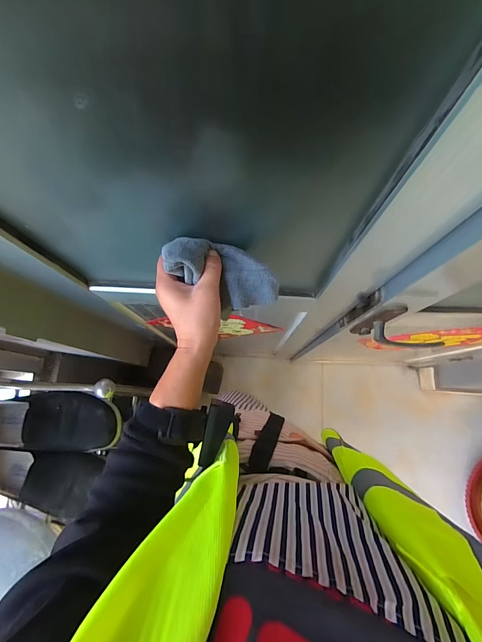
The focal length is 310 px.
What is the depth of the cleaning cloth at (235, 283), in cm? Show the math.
Edges: (177, 237), (260, 306)
Physical size ≈ 11.7 cm
Size in pixels = √((260 − 177)² + (306 − 237)²) = 108 px
Distance = focal length × physical size ÷ size in pixels = 310 × 11.7 ÷ 108 = 33.6 cm
